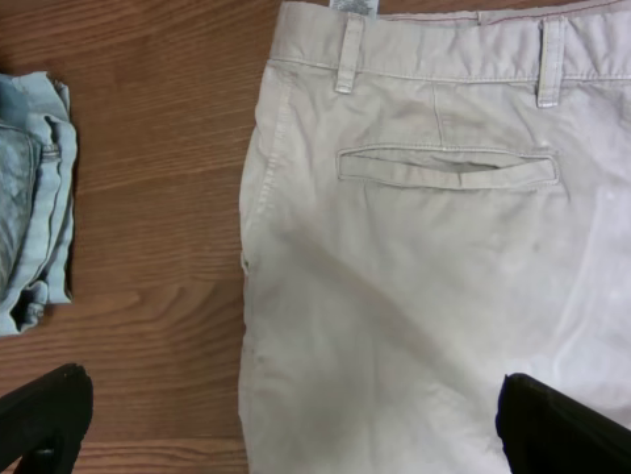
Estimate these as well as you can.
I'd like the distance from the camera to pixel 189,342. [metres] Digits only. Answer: 0.339
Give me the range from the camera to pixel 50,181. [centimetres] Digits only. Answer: 34.0
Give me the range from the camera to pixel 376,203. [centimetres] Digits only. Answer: 32.2
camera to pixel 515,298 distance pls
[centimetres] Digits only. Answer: 30.8
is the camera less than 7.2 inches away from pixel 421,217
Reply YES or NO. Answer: NO
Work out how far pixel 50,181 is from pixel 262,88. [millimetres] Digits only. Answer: 189
